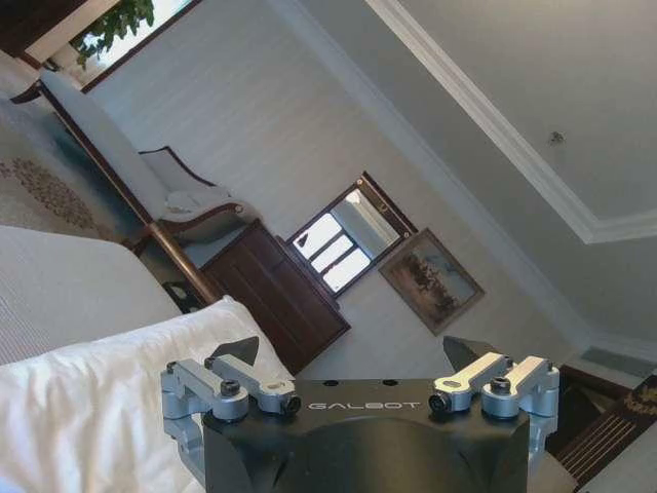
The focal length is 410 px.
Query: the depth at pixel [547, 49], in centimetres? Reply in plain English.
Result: The distance from the camera to pixel [547, 49] is 204.7 centimetres.
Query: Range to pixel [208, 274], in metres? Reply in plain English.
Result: Pixel [208, 274] sits 3.245 metres from the camera.
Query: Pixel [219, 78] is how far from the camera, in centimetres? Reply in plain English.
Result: In this image, the depth of pixel [219, 78] is roughly 382.1 centimetres.
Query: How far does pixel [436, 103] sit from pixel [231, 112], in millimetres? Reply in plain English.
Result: Measured in 3D, the distance from pixel [231, 112] to pixel [436, 103] is 1903 millimetres.
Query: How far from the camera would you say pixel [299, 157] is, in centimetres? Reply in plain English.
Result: Pixel [299, 157] is at a depth of 378.4 centimetres.
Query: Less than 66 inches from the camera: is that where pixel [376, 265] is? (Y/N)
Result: N
